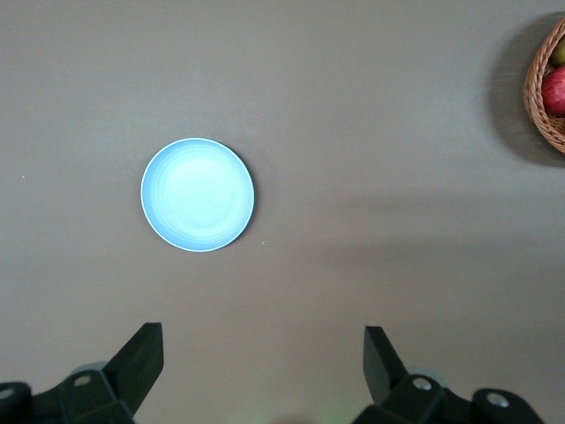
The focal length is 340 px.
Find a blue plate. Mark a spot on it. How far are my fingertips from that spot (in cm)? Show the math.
Where the fingertips would meet: at (263, 345), depth ≈ 16.4 cm
Blue plate: at (197, 185), depth ≈ 61.2 cm
Forward = object depth - fingertip depth = 61.2 - 16.4 = 44.8 cm
Right of the fingertips ≈ -14.7 cm
Down from the fingertips ≈ -11.7 cm
Distance = sqrt(forward^2 + right^2 + down^2) = sqrt(44.8^2 + (-14.7)^2 + (-11.7)^2) = 48.6 cm
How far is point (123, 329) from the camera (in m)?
0.664
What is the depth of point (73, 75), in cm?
59.1
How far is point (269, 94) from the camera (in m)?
0.591
